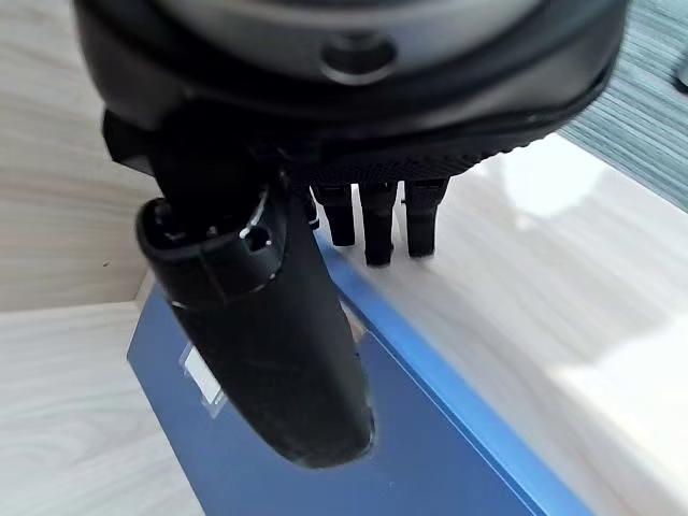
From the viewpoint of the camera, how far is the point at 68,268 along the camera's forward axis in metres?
0.322

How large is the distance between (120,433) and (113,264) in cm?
16.8

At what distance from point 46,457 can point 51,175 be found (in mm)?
220

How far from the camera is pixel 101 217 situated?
305mm

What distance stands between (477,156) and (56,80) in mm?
271

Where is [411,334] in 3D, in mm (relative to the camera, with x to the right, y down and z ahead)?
(36, 34, 166)

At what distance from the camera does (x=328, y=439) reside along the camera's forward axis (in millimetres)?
80

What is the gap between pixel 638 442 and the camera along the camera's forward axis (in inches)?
4.72

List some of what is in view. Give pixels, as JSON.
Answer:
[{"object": "blue folder", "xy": [440, 441]}, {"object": "light wooden shelf", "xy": [601, 321]}]

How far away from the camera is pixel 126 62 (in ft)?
0.148

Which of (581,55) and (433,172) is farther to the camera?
(433,172)

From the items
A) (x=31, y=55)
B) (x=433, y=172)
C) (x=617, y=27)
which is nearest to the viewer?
(x=617, y=27)

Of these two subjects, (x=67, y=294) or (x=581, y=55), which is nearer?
(x=581, y=55)

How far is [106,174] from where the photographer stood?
279mm

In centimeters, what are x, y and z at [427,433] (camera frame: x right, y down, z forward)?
(3.9, 7.4, 14.8)

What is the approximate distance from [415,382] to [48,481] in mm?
295

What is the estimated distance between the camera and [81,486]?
0.254 m

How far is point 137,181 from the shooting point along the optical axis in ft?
0.980
